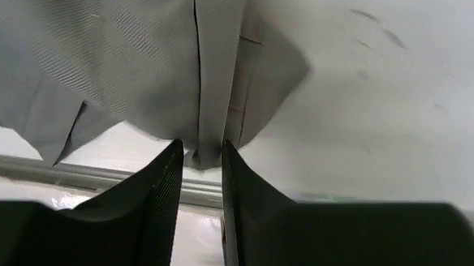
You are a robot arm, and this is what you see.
With depth measured from the camera, does `depth(the clothing located at (117,17)) < depth(the rail located at (36,167))` hold? yes
Someone ordered these by distance from the lens, farthest first: the clothing located at (117,17), then the rail located at (36,167). Is that correct or wrong? wrong
Which way would a fan aimed from the clothing located at (117,17) at the rail located at (36,167) push the air, right or left as seen by the camera? left
Which appears later when sweeping across the photo from left to right, the clothing located at (117,17) or the rail located at (36,167)? the clothing
If this photo were rotated 180 degrees, which would then sit nearer the top edge, the rail located at (36,167) or the clothing located at (117,17)? the rail
